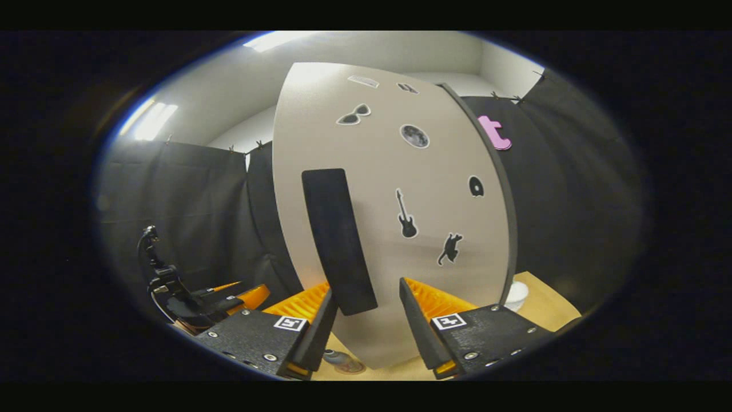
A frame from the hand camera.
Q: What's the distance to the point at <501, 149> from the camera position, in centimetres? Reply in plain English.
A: Estimated at 70.5 cm.
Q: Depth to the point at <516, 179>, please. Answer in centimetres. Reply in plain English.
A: I'd estimate 67.2 cm.
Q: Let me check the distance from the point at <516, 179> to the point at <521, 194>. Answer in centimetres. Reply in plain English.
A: ~9.1 cm
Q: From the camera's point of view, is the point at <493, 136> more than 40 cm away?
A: Yes.
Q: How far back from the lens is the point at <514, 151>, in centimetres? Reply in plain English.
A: Depth: 67.5 cm.
